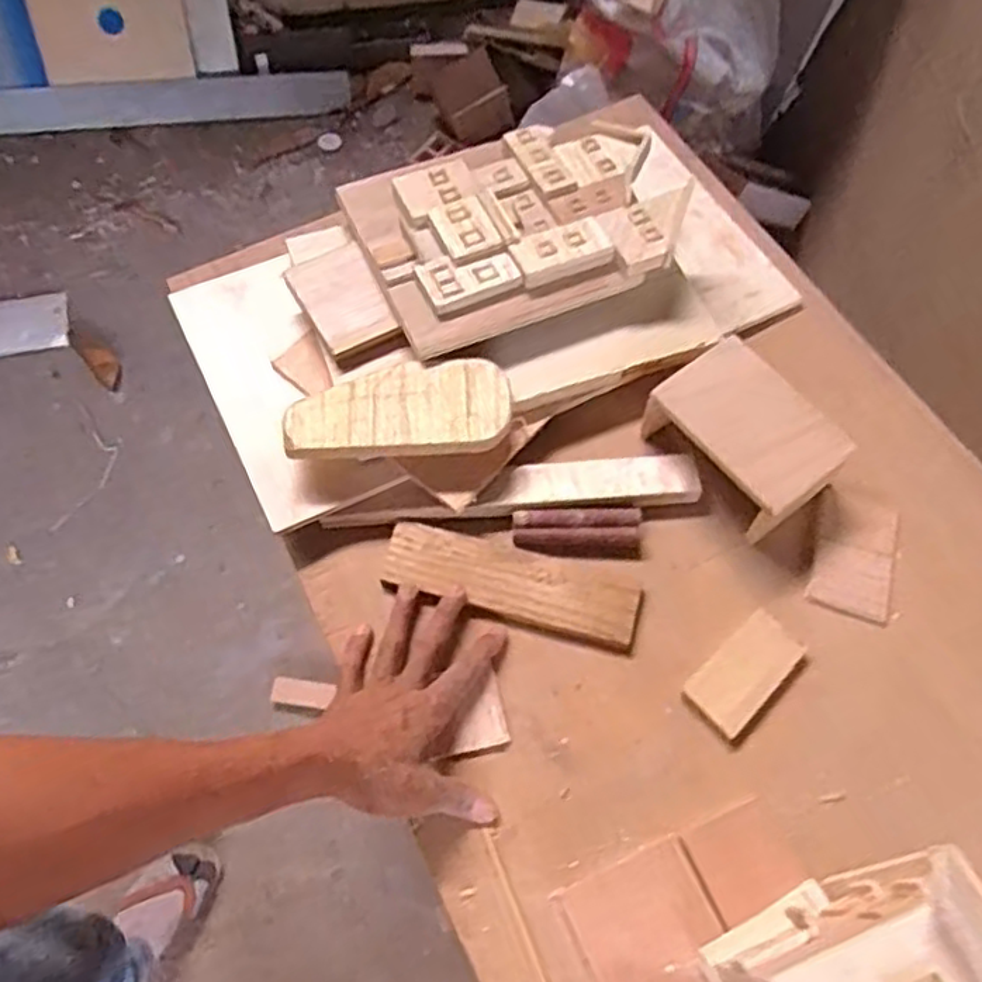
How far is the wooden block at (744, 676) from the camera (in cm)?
56.9
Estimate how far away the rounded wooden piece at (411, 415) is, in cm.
61.3
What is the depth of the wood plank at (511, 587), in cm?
59.7
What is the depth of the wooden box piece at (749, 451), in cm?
61.9
